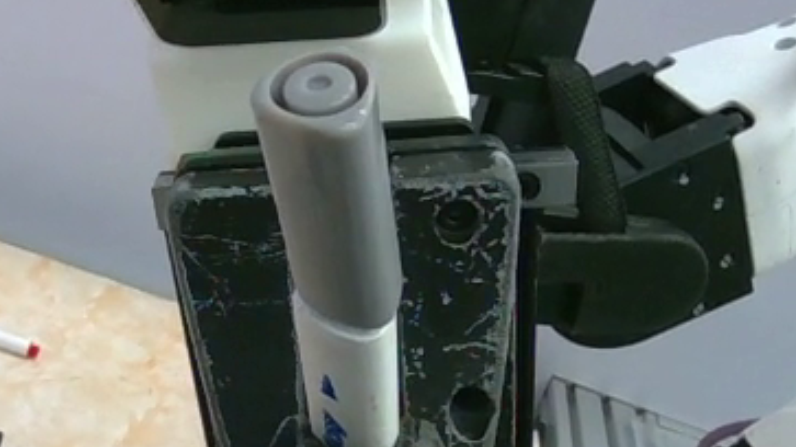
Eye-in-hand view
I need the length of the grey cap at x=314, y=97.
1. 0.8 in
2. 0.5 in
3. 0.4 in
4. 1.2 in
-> 4.
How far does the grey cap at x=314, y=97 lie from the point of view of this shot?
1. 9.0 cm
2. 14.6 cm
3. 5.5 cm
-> 1.
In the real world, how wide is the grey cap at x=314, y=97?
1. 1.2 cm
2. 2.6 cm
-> 1.
